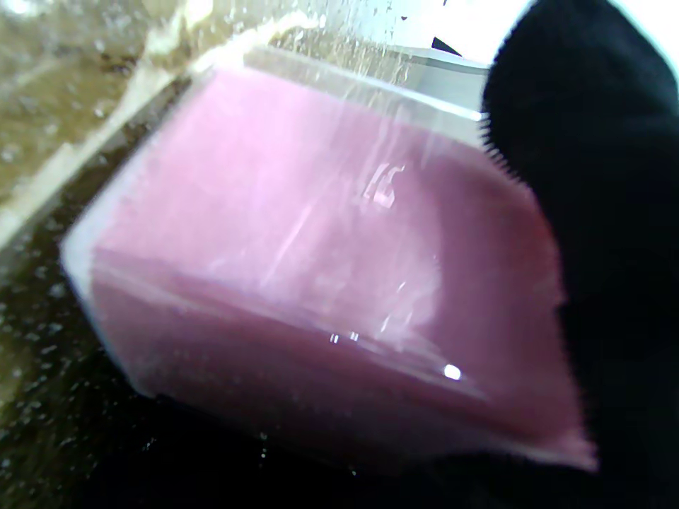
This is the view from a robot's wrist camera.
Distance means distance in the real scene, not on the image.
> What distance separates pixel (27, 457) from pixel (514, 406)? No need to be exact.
9cm.
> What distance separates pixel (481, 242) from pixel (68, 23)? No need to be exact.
8cm.
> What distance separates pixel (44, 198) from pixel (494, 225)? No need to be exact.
8cm.
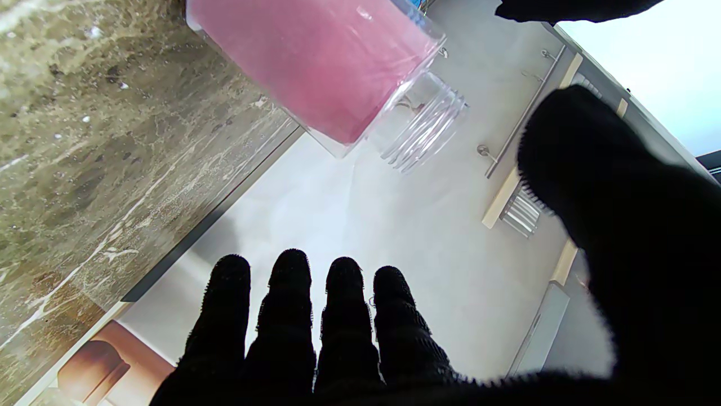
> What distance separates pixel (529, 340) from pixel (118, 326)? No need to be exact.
75cm.
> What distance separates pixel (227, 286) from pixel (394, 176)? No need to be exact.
60cm.
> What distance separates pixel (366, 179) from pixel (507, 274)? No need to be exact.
38cm.
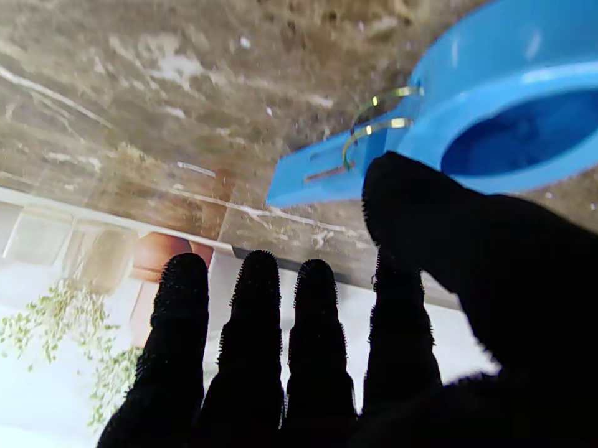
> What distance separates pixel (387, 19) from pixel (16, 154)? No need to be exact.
34cm.
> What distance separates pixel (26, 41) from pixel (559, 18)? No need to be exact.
20cm.
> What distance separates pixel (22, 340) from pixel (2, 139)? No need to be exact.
32cm.
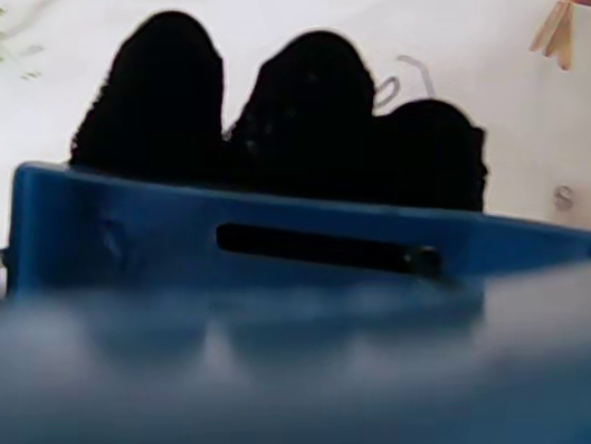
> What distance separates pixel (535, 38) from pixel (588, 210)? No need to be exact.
23cm.
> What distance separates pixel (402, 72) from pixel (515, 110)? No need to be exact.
16cm.
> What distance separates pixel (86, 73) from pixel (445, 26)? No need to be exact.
39cm.
